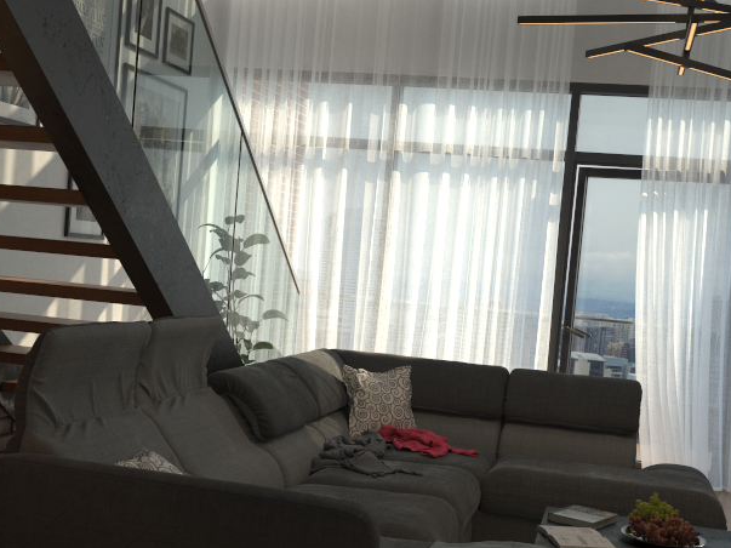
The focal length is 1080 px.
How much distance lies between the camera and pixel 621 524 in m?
3.97

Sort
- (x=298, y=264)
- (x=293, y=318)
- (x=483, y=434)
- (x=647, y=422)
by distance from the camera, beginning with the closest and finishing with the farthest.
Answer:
(x=483, y=434), (x=293, y=318), (x=647, y=422), (x=298, y=264)

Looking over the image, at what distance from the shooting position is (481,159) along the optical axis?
693cm

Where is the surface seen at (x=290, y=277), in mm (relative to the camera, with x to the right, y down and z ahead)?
(-386, 17, 5525)

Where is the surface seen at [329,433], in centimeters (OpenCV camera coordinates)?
(-16, 71, 476)

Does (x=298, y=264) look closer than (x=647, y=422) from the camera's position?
No

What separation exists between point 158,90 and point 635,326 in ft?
12.4

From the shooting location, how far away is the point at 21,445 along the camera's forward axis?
9.41 feet

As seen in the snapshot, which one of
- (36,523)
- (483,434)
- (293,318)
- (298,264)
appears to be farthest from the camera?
(298,264)

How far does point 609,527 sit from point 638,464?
3.27 m

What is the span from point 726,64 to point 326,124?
2508 mm

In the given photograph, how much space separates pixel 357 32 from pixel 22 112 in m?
2.79

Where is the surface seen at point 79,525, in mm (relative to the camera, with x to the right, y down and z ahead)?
(-726, 638, 2691)

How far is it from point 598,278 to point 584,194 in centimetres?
57

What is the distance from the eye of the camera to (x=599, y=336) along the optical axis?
7187 mm

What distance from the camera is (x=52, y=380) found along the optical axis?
2952mm

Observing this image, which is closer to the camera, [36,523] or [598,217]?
[36,523]

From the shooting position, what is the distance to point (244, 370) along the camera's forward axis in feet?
14.1

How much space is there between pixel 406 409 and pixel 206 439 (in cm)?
166

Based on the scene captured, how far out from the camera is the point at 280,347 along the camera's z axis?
17.9 feet

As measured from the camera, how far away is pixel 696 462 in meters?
6.47

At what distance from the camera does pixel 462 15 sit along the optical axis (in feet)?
23.3
